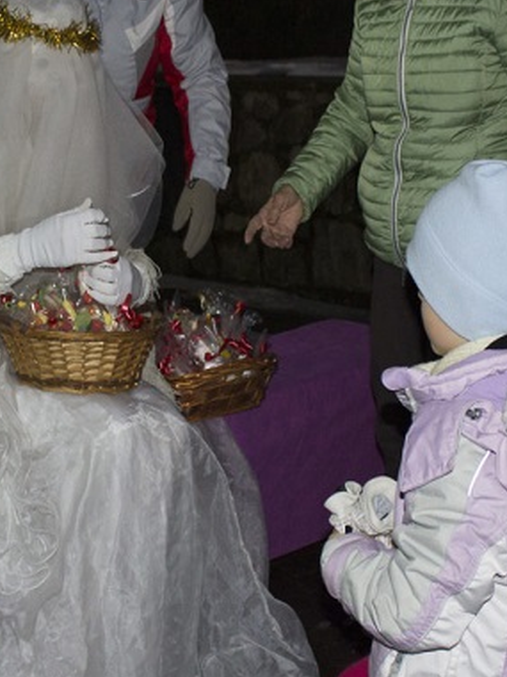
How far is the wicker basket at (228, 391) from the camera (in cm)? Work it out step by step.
Edges: (173, 393), (276, 367)
Real size: about 29.9 cm
Size in the image = sqrt((276 - 173)^2 + (393 - 367)^2) = 106 px
Focal length: about 1290 px
Distance from the camera = focal length * real size / size in the image = 1290 * 29.9 / 106 = 363.9 cm
